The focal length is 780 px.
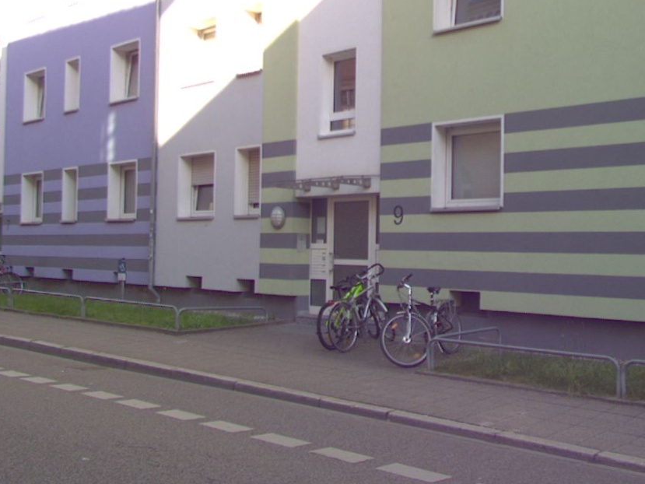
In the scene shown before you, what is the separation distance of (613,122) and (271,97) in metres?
6.87

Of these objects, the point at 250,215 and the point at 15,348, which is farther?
the point at 250,215

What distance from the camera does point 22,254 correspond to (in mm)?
21955

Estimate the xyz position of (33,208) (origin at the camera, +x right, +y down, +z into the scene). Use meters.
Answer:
(-8.05, -0.94, 22.32)

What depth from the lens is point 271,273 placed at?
47.8 feet

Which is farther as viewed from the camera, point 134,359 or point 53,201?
point 53,201

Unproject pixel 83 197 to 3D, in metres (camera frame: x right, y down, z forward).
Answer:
(-5.89, -1.09, 19.66)

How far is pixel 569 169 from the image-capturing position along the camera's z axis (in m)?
10.3

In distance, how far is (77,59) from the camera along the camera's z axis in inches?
788

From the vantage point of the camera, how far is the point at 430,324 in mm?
10059

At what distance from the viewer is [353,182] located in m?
12.9

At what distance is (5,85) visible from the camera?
75.7 feet

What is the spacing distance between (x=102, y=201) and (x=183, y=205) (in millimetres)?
3174

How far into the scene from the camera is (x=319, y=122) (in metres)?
13.8

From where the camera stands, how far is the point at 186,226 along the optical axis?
16.5m

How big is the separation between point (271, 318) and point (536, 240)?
5.71 meters

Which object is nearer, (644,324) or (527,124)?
(644,324)

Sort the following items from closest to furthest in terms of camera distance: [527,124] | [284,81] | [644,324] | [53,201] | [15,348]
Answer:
[644,324] < [527,124] < [15,348] < [284,81] < [53,201]

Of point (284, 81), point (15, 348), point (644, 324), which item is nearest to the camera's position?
point (644, 324)

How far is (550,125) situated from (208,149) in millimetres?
7795

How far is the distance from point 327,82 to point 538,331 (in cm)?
586

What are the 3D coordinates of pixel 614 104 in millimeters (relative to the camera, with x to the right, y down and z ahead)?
(3810, -1739, 9881)

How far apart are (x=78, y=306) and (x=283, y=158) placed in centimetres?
569
